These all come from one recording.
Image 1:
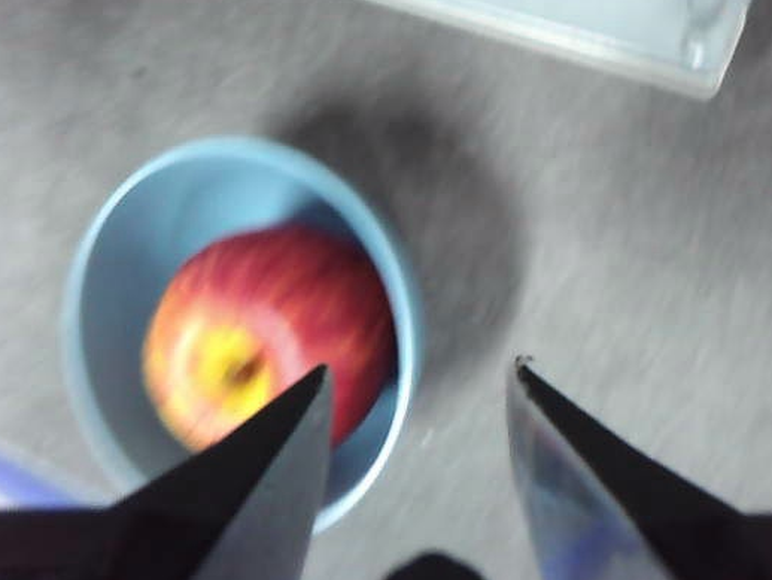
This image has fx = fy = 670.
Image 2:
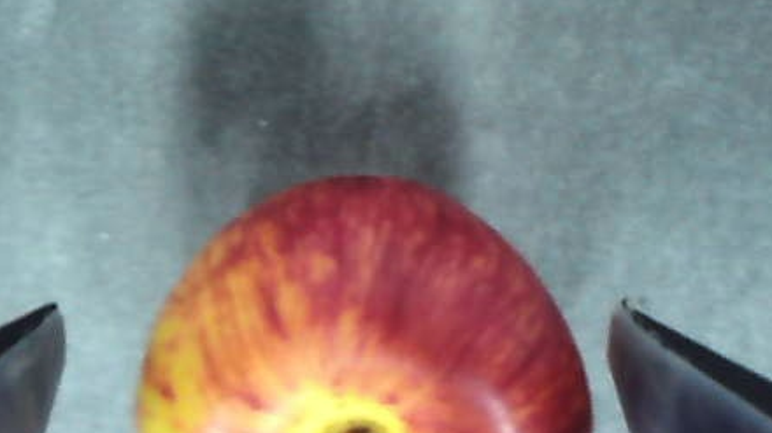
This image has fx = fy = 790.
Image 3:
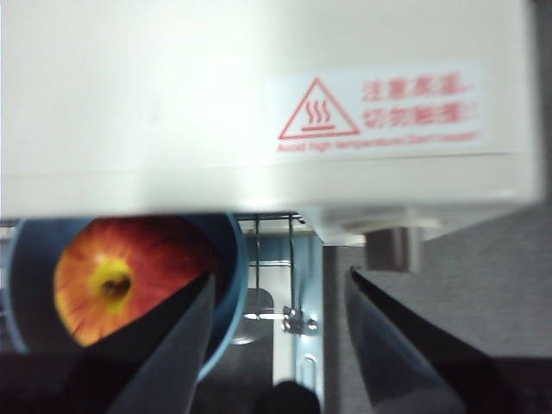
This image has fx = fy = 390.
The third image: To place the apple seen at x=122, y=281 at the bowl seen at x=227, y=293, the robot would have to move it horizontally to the right in the image.
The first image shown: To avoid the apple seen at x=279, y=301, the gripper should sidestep right.
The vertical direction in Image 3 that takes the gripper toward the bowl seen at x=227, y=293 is down.
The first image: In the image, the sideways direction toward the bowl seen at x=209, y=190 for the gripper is left.
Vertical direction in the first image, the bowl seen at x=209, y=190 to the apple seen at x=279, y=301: down.
